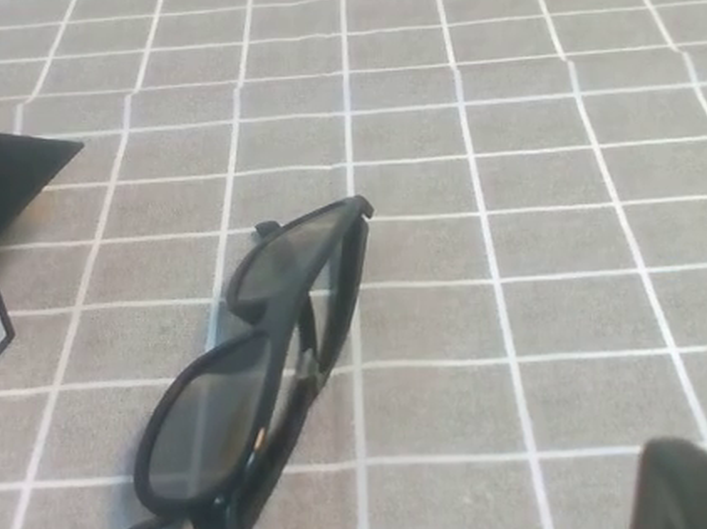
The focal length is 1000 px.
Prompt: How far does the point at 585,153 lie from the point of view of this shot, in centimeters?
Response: 41.0 centimeters

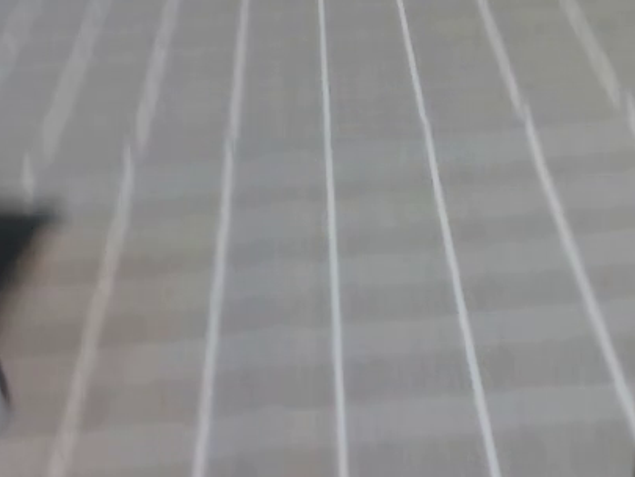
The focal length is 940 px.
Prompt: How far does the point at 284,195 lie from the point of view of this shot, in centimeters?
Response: 43.4 centimeters

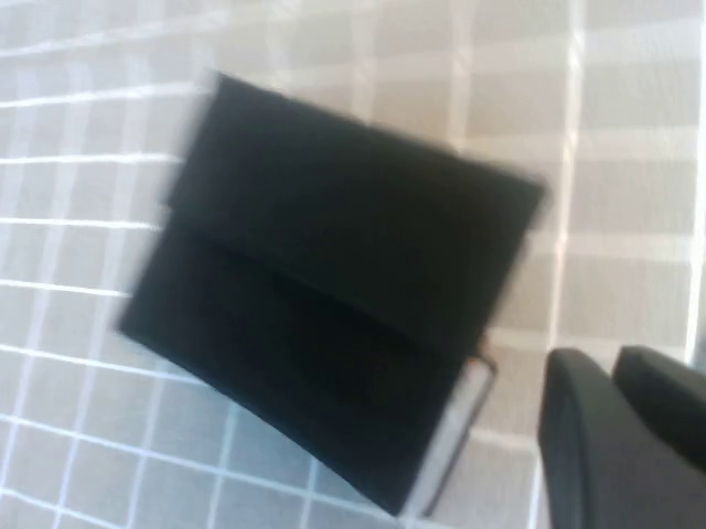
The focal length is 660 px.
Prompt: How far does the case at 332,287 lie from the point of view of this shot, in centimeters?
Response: 27.2 centimeters

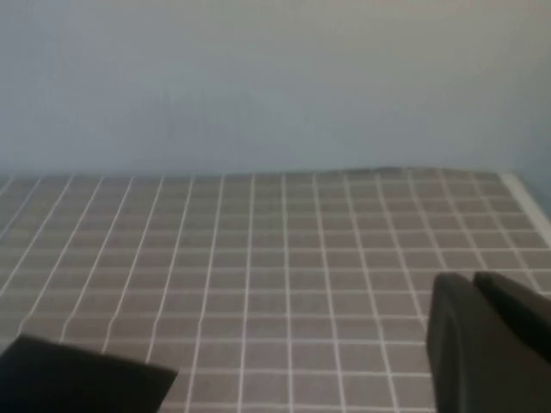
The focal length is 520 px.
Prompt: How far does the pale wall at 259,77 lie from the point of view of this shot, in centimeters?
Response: 73.1 centimeters

